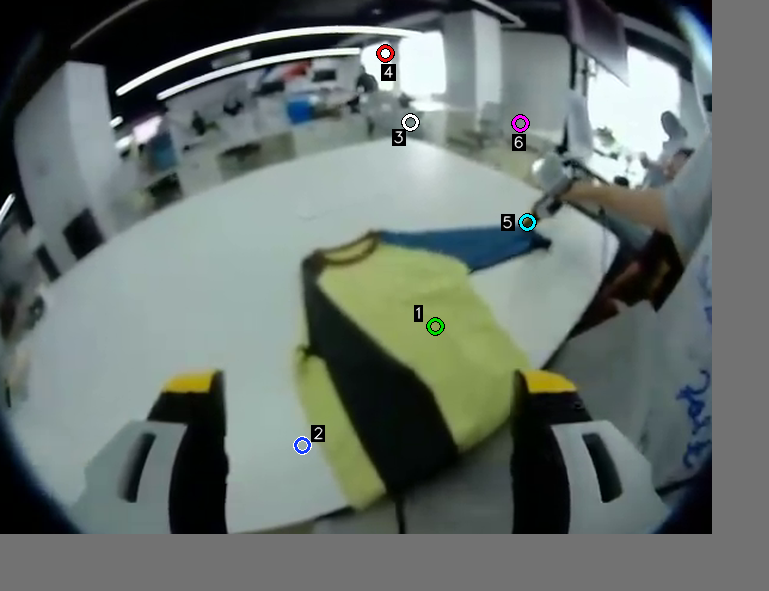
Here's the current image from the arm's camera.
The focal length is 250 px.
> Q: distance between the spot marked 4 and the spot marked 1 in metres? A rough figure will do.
6.6 meters
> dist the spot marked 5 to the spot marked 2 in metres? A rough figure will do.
0.6 meters
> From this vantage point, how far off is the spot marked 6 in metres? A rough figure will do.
3.4 meters
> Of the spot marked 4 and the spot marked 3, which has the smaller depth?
the spot marked 3
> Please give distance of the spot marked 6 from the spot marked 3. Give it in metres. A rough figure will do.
3.0 meters
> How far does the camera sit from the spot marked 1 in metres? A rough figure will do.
0.3 meters
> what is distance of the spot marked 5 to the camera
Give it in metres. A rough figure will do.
0.5 meters
